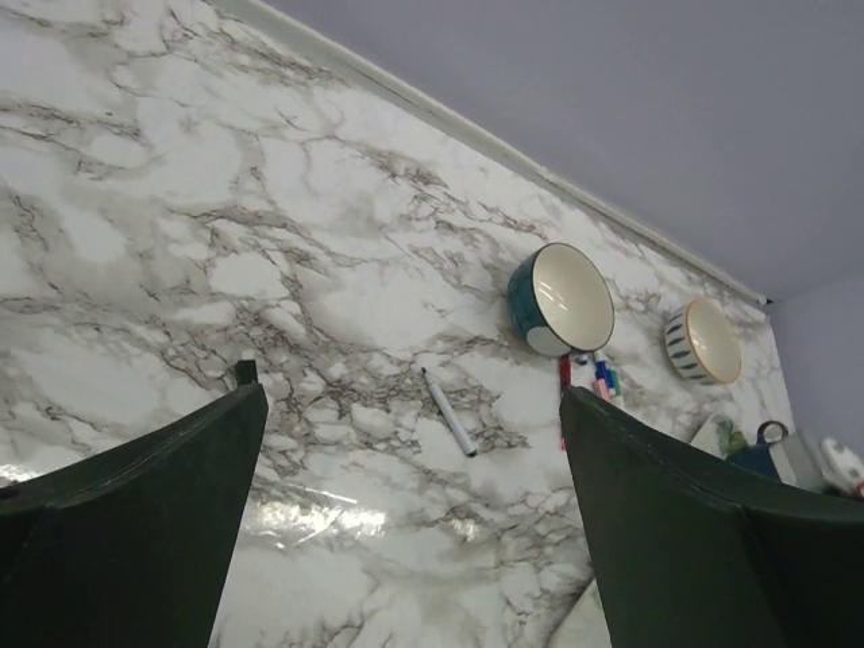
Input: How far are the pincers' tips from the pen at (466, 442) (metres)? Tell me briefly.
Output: The pen at (466, 442) sits 0.316 m from the gripper's fingertips.
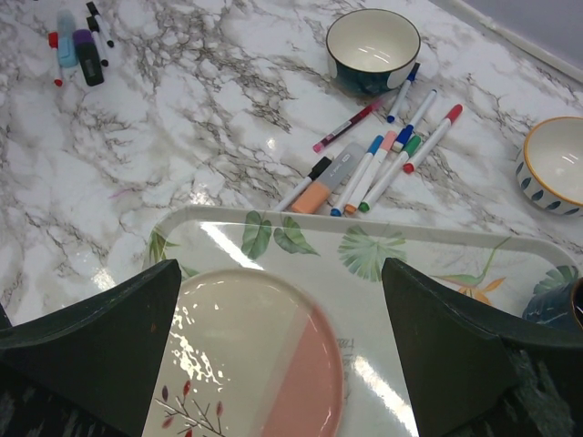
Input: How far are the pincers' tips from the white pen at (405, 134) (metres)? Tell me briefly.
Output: The white pen at (405, 134) sits 0.345 m from the gripper's fingertips.
